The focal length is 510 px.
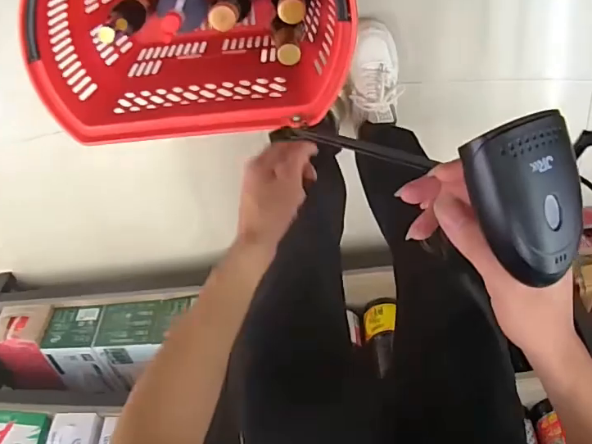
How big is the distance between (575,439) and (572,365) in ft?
0.243

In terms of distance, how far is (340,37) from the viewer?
2.126ft

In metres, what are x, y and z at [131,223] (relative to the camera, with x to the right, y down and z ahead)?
(-0.446, 0.002, 1.318)

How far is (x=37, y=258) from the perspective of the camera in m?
1.311

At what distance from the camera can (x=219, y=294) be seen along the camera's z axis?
1.463 ft

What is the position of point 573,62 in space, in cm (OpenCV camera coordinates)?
(58.4, -34.8, 91.4)

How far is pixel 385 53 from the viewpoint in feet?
3.003

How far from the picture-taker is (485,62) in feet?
3.095

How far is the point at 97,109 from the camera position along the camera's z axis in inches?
29.05

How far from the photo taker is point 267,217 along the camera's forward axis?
1.602 feet

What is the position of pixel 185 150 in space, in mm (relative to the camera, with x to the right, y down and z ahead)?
(-285, -186, 1271)

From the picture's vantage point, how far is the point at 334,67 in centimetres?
67.7

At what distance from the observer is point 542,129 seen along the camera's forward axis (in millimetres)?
229
